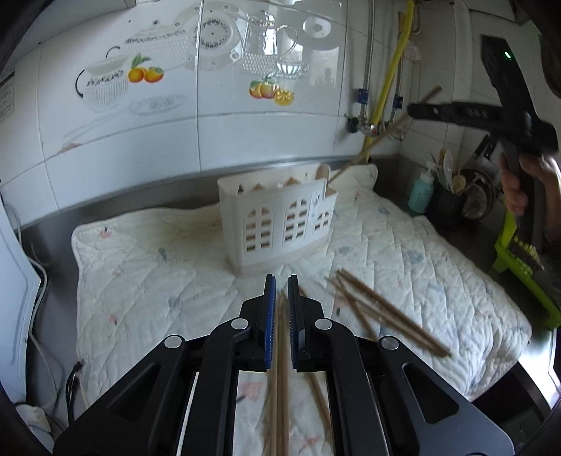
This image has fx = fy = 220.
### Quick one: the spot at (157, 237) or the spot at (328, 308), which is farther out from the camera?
The spot at (157, 237).

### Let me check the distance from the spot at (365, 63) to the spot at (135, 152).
About 57.3 centimetres.

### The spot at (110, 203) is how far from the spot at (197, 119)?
About 22.6 centimetres.

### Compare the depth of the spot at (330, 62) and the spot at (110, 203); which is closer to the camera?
The spot at (110, 203).

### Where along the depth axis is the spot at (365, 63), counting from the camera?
About 41.3 centimetres.

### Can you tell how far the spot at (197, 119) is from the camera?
About 33.5 centimetres.

